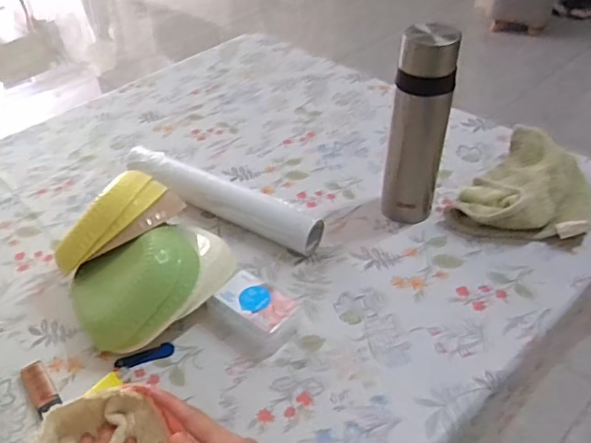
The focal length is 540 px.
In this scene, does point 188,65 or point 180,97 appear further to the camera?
point 188,65

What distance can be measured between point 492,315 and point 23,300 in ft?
1.728

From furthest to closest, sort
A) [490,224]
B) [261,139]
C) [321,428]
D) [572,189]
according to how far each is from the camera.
[261,139] → [572,189] → [490,224] → [321,428]

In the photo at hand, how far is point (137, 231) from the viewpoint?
1.828 feet

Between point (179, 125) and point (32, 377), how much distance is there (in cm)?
49.1

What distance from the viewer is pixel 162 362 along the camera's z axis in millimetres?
554

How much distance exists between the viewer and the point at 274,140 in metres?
0.885

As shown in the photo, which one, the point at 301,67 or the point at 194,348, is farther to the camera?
the point at 301,67

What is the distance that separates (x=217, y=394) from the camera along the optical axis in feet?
1.728

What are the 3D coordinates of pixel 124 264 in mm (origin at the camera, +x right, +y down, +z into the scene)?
(-177, 44, 543)

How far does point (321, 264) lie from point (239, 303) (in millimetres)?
135

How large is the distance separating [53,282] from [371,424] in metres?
0.393

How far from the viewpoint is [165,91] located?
3.289 ft

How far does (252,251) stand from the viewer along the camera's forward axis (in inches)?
26.96

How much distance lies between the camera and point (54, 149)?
84.2cm

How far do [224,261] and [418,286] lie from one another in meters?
0.223

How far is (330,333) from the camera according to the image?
0.588 meters

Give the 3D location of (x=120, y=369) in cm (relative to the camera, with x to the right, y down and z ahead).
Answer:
(-18.0, 15.2, 54.3)

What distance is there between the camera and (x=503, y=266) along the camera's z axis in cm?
66.5

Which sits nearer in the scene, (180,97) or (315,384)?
(315,384)

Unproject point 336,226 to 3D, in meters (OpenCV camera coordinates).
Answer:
(0.049, 0.005, 0.711)

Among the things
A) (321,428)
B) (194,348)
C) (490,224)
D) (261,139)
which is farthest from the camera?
(261,139)

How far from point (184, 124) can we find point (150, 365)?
0.468 meters
